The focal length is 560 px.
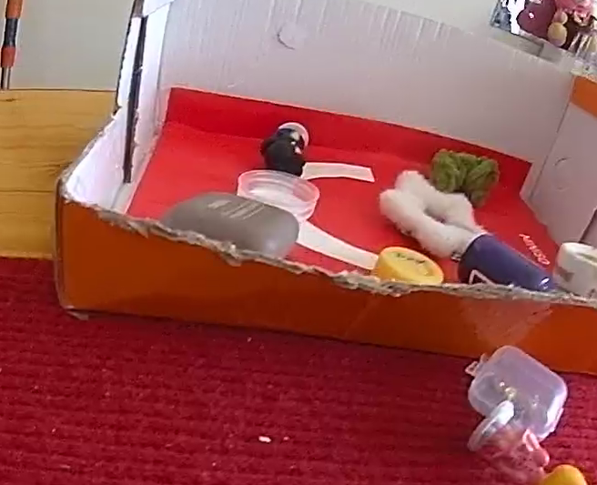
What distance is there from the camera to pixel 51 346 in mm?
173

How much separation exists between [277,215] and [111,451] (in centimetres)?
12.2

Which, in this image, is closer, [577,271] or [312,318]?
[312,318]

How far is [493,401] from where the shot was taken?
18.1cm

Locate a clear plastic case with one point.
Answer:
(520,389)

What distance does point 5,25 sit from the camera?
3.393ft

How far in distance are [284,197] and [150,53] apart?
0.361 ft

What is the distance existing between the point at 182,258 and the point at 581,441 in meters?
0.161

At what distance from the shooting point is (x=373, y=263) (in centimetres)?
25.6

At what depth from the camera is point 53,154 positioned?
0.317 metres

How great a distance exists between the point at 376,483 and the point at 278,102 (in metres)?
0.270

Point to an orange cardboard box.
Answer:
(381, 318)

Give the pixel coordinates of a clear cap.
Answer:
(510,446)

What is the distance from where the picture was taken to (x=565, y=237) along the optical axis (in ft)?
1.112

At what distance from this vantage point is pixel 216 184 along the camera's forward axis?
297 millimetres

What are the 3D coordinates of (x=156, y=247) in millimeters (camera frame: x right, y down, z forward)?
(-43, 0, 167)

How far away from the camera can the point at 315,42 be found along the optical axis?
349 millimetres

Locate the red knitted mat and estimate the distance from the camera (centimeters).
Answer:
(35, 455), 13.5 centimeters

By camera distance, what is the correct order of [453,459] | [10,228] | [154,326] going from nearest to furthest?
1. [453,459]
2. [154,326]
3. [10,228]

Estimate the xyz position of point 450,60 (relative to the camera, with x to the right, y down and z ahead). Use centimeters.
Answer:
(9.9, -12.9, 35.8)

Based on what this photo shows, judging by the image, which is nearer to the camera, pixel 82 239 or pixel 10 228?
pixel 82 239
